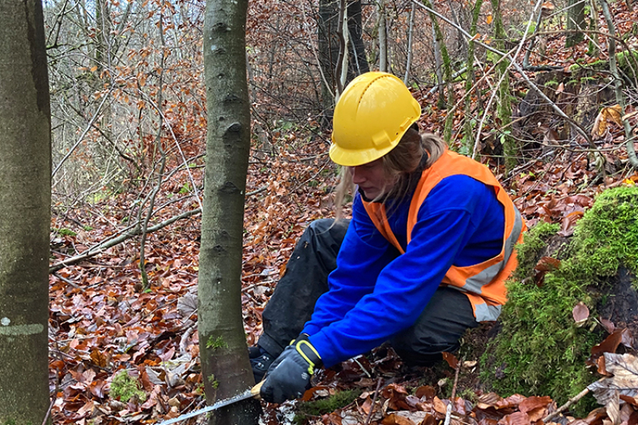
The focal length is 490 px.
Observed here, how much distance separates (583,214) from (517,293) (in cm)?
57

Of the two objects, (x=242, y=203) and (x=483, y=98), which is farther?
(x=483, y=98)

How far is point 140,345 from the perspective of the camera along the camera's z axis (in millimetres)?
3656

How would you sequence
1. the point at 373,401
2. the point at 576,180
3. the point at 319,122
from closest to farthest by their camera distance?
the point at 373,401
the point at 576,180
the point at 319,122

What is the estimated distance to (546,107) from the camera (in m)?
5.62

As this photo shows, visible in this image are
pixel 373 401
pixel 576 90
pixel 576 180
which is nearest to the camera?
pixel 373 401

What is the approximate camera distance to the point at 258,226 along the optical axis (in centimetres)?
562

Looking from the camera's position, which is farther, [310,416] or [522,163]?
[522,163]

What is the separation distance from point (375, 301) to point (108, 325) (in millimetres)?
2940

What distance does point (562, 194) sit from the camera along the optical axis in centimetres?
419

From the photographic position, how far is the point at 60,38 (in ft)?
38.4

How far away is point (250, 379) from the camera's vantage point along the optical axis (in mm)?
2398

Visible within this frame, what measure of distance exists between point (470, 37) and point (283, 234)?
10.2ft

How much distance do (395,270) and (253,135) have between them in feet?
22.0

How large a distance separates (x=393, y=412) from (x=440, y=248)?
30.6 inches

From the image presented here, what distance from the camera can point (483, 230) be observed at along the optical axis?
8.09 ft

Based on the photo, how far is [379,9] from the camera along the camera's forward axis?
5898 millimetres

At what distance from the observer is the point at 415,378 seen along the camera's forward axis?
2.62 metres

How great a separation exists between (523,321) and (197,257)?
4.12 metres

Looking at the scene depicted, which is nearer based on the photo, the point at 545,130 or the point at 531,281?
the point at 531,281

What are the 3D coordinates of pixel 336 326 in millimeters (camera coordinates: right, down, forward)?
(85, 542, 2312)

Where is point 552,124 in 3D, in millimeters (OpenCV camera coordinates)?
(2693, -1013, 5613)

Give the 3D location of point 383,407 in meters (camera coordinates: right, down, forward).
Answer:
(0.30, 0.92, 2.31)
